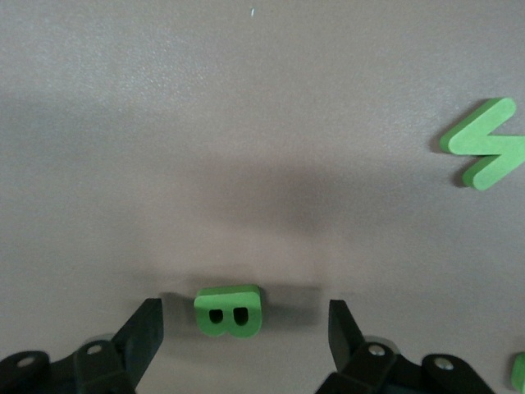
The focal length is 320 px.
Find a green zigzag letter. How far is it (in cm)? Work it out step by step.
Location: (467, 139)
Edge pixels: (469, 115), (510, 171)
Size in pixels = √((510 − 469)² + (171 − 115)²) = 69 px
True size ≈ 3.1 cm
Depth = focal length × true size ÷ size in pixels = 320 × 3.1 ÷ 69 = 14.4 cm
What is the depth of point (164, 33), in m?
0.131
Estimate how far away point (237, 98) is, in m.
0.137
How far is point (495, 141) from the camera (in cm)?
13.6
